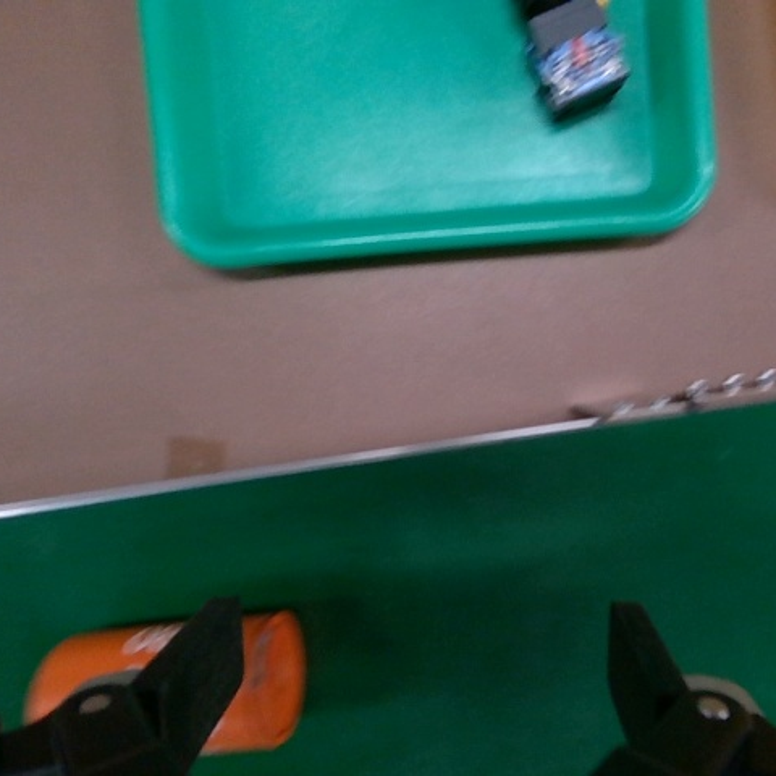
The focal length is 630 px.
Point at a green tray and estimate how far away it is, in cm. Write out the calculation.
Pixel: (421, 194)
Opposite edges: (152, 134), (713, 134)
Apparent size = 713 - 152 = 561 px
True size ≈ 25.2 cm
Distance = focal length * true size / apparent size = 630 * 25.2 / 561 = 28.3 cm
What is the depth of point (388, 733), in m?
0.25
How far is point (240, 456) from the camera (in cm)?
31.3
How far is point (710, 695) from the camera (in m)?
0.11
